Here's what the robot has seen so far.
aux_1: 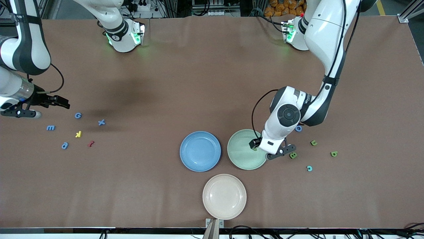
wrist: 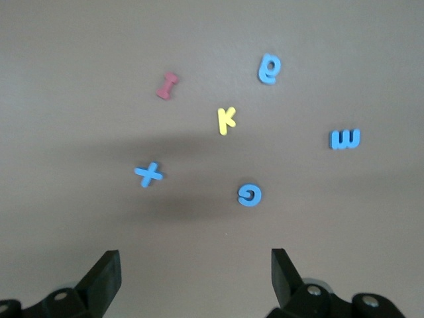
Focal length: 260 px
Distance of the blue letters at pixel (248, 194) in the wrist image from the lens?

The camera is 35.0 cm from the blue letters at pixel (248, 194) in the wrist image.

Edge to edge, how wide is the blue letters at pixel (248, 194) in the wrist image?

About 3.1 cm.

